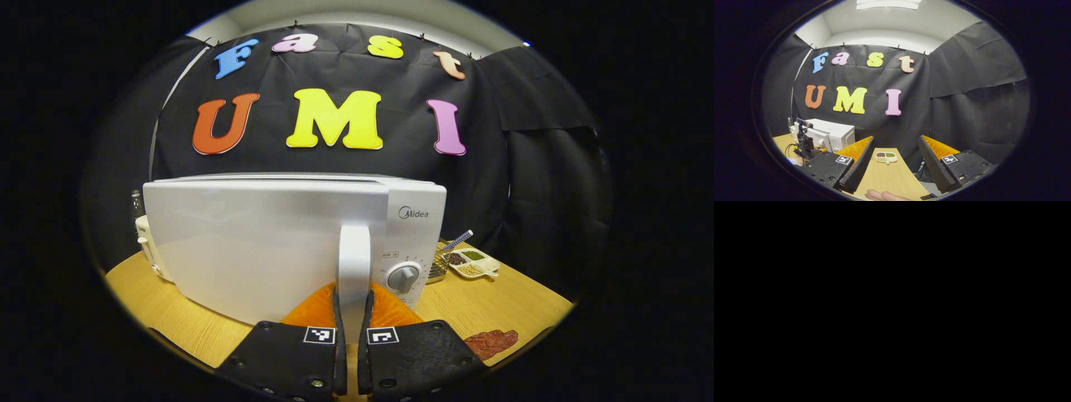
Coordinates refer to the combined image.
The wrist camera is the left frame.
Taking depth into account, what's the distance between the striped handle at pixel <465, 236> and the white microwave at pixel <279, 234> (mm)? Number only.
314
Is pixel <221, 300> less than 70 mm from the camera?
no
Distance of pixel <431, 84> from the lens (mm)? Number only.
617
